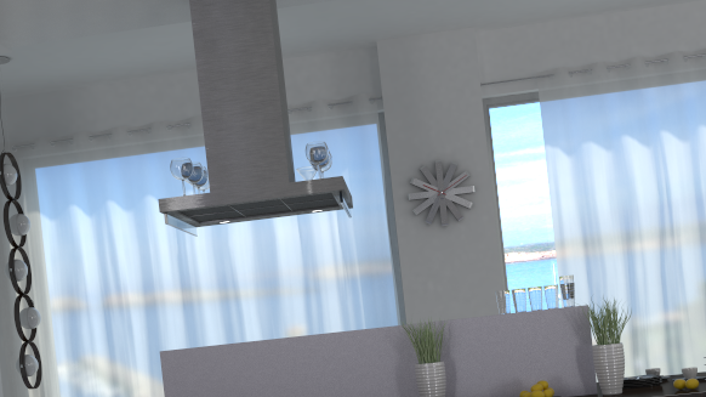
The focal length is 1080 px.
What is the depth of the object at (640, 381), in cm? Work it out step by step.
Edges: (623, 382), (661, 381)
Physical size ≈ 19.4 cm
Size in pixels = √((661 - 623)² + (382 - 381)²) = 38 px
Distance = focal length × physical size / size in pixels = 1080 × 19.4 / 38 = 551.4 cm
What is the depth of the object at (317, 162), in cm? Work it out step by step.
Edges: (306, 143), (321, 178)
Physical size ≈ 20.2 cm
Size in pixels = √((321 - 306)² + (178 - 143)²) = 38 px
Distance = focal length × physical size / size in pixels = 1080 × 20.2 / 38 = 574.1 cm
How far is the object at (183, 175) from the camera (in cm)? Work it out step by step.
Edges: (185, 158), (185, 195)
Physical size ≈ 20.1 cm
Size in pixels = 195 - 158 = 37 px
Distance = focal length × physical size / size in pixels = 1080 × 20.1 / 37 = 586.7 cm
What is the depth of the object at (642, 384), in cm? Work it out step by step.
Edges: (623, 384), (661, 384)
Physical size ≈ 19.8 cm
Size in pixels = 661 - 623 = 38 px
Distance = focal length × physical size / size in pixels = 1080 × 19.8 / 38 = 562.7 cm
